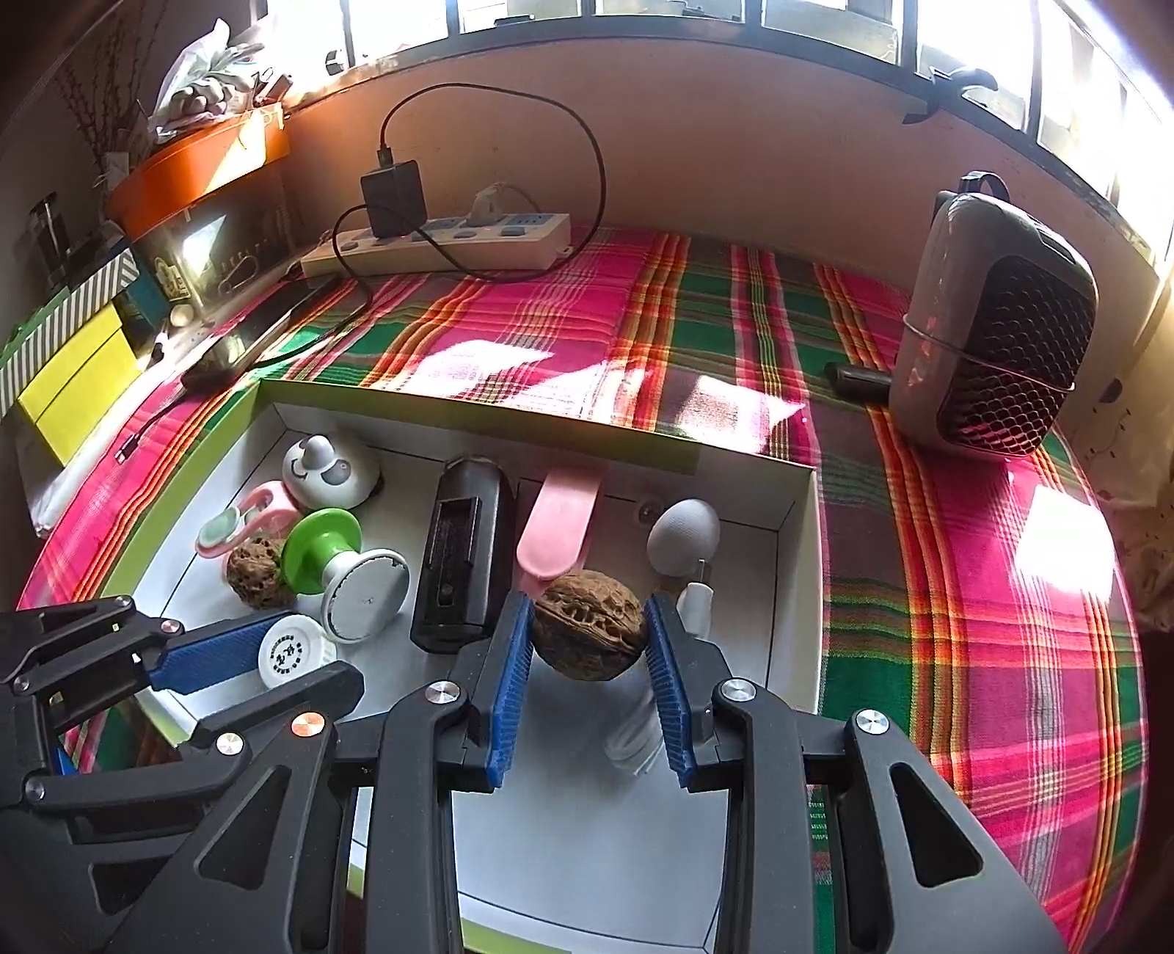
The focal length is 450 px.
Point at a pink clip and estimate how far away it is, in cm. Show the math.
Location: (562, 522)
Edges: (525, 525), (584, 539)
Apparent span = √((584 − 525)² + (539 − 525)²) = 61 px
Physical span ≈ 1.8 cm
Depth = focal length × physical span ÷ apparent span = 450 × 1.8 ÷ 61 = 13.3 cm
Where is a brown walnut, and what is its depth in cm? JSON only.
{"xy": [588, 624], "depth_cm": 10.5}
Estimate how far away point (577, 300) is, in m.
0.270
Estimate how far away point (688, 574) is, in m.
0.134
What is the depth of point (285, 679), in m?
0.102
